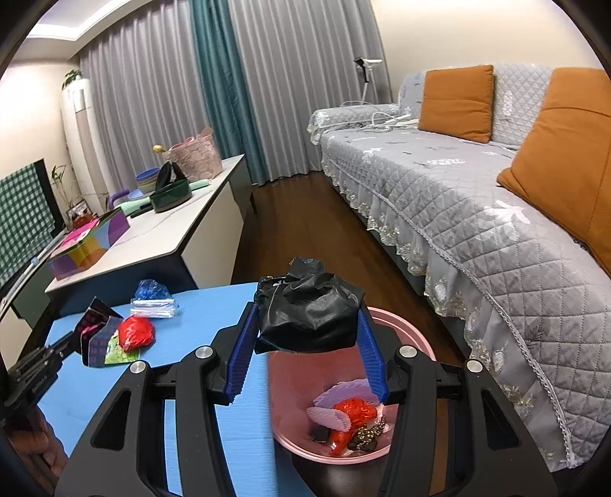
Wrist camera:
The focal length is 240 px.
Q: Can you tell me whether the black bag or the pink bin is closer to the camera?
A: The black bag
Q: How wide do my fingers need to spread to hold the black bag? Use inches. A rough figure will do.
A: 2 in
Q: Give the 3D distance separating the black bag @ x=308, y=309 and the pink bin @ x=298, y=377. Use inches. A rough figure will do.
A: 13 in
